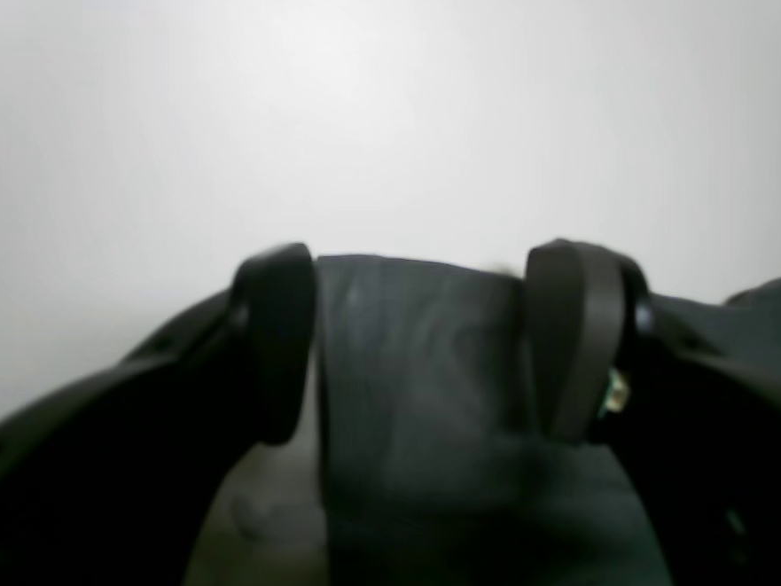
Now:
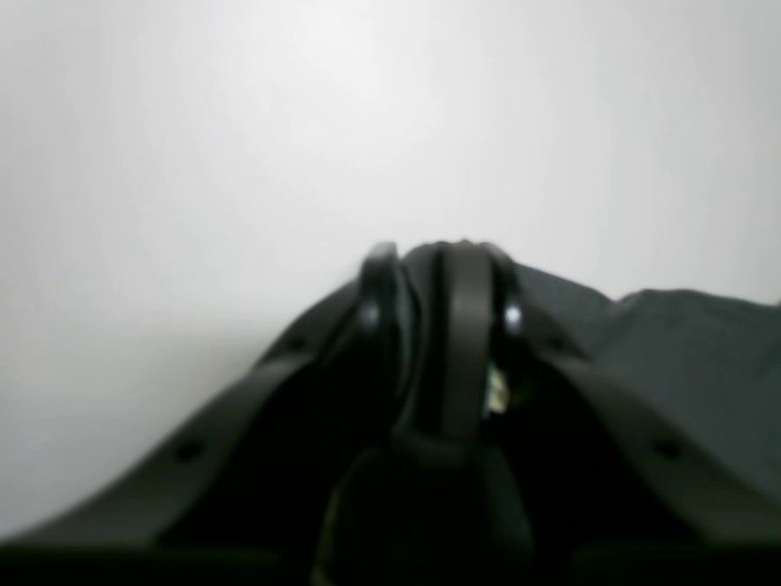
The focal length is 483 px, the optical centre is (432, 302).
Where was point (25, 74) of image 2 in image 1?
[80, 130]
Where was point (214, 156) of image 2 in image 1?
[239, 199]
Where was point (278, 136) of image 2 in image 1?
[293, 182]
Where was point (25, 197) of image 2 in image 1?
[77, 233]
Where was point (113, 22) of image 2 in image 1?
[156, 88]
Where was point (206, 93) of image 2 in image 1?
[233, 147]
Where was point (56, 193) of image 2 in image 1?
[104, 230]
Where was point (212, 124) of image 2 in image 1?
[237, 172]
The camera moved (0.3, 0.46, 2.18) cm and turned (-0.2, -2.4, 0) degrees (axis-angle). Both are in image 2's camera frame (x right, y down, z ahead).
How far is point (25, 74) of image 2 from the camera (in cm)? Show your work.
In image 1: (80, 130)
Lens distortion: small
Without the rotation = (80, 130) rotated by (0.2, 2.4, 0) degrees = (110, 133)
Shift in x = 110 − 25 = 85 px
Pixels from centre = 110 − 432 = -322 px
Depth = (focal length × move right − pixels from centre × move ahead) ÷ shift = (483 × 0.3 − (-322) × 2.18) ÷ 85 = (144.9 − (-701.96)) ÷ 85 = 846.86 ÷ 85 = 10.0 cm
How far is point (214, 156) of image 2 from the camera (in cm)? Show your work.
In image 1: (239, 199)
Lens distortion: small
Without the rotation = (239, 199) rotated by (0.2, 2.4, 0) degrees = (262, 199)
Shift in x = 262 − 214 = 48 px
Pixels from centre = 262 − 432 = -170 px
Depth = (focal length × move right − pixels from centre × move ahead) ÷ shift = (483 × 0.3 − (-170) × 2.18) ÷ 48 = (144.9 − (-370.6)) ÷ 48 = 515.5 ÷ 48 = 10.7 cm
